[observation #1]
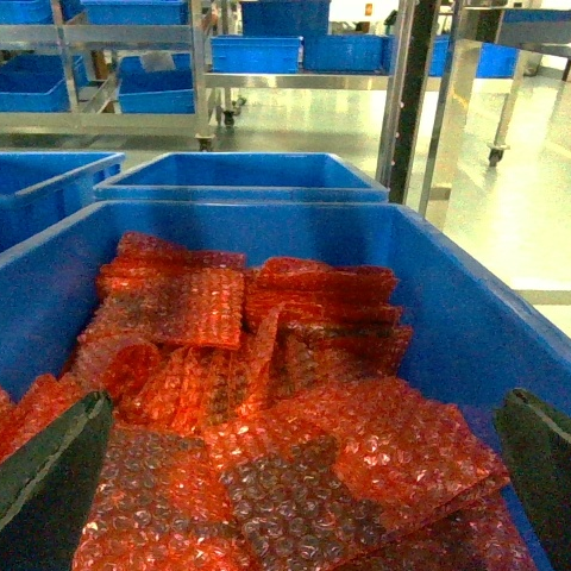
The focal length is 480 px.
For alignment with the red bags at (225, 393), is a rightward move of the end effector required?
no
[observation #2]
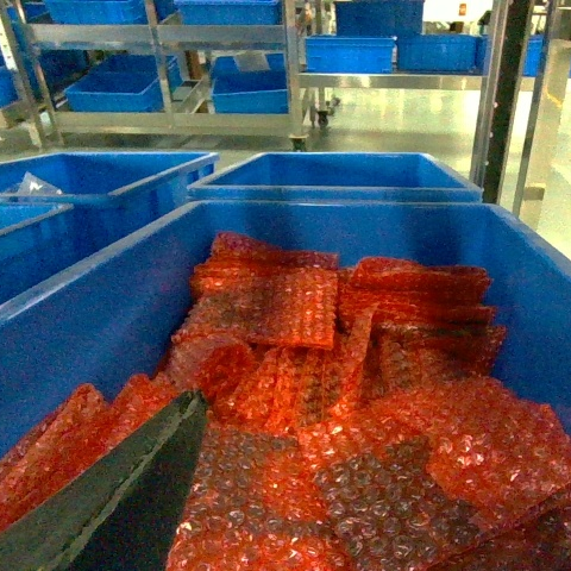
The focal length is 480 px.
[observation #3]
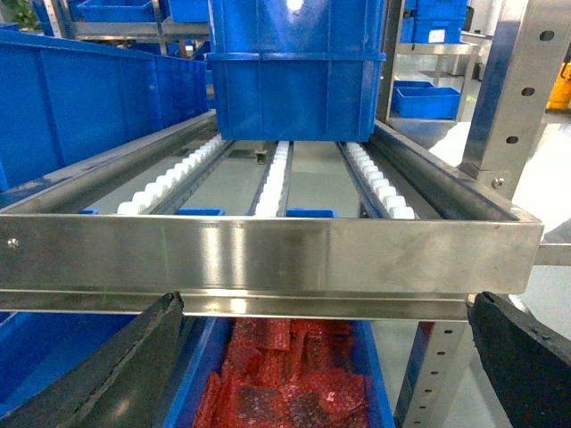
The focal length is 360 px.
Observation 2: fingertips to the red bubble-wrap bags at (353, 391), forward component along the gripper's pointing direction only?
about 169 millimeters
